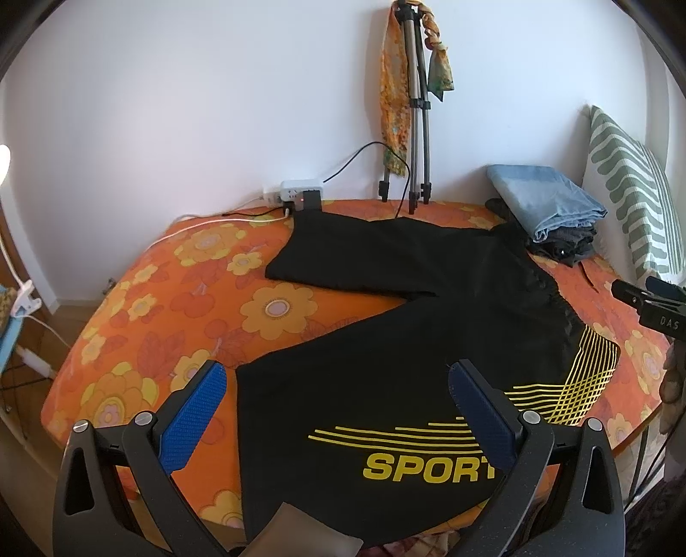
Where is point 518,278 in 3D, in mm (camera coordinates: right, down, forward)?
(272, -9, 332)

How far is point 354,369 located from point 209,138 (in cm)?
60.7

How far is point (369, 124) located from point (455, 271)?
1.255 ft

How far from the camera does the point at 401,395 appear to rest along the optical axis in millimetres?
221

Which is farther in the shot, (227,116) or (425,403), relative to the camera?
(227,116)

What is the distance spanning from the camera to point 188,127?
1.590 feet

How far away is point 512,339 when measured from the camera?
25.3 cm

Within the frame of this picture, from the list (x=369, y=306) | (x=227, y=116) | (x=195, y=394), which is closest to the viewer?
(x=195, y=394)

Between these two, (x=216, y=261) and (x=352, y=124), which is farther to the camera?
(x=352, y=124)

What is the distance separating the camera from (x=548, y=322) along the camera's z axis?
0.263 m

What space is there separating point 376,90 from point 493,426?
23.94 inches

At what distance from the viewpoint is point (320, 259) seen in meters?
0.393

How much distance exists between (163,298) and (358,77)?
0.574 meters

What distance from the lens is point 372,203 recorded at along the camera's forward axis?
587 mm

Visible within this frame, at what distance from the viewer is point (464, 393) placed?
88mm

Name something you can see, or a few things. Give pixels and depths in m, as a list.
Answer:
- orange flowered bed (172, 300): 0.352 m

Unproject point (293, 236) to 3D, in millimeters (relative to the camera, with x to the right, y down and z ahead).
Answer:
(-83, -86, 464)

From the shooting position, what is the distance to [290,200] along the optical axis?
21.28 inches
